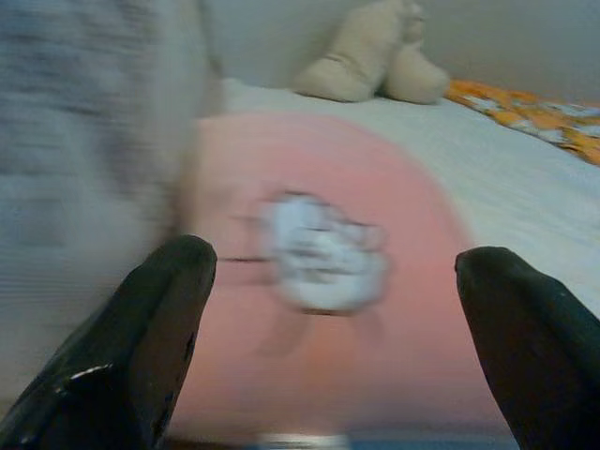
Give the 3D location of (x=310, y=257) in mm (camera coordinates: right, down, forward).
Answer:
(5, 17, 213)

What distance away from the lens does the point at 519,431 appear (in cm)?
7.5

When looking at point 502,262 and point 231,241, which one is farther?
point 231,241

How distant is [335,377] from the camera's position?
0.180 m

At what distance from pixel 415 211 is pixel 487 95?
1203 mm

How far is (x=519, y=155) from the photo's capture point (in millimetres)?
832

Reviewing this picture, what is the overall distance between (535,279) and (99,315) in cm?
8.2

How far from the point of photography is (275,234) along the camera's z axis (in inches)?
8.78

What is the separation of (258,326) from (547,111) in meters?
1.358

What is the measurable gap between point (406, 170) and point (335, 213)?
0.132m

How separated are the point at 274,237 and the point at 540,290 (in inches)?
6.33

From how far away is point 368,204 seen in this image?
0.268m

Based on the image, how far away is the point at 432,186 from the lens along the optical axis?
1.150 ft

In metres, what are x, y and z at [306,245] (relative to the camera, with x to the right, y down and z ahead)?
(0.002, 0.011, 0.218)

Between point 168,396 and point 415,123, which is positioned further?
point 415,123

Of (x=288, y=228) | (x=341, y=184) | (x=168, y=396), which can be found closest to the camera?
(x=168, y=396)

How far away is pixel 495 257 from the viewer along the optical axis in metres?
0.090

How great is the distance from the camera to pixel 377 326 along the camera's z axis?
0.195 meters

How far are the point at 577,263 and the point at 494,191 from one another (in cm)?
19.8

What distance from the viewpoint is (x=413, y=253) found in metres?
0.238

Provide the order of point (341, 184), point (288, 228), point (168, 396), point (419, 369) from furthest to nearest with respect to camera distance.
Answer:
1. point (341, 184)
2. point (288, 228)
3. point (419, 369)
4. point (168, 396)

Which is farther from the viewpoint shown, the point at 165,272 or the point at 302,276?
the point at 302,276

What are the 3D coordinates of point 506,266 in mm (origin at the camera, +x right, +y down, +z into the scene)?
(45, 9, 84)
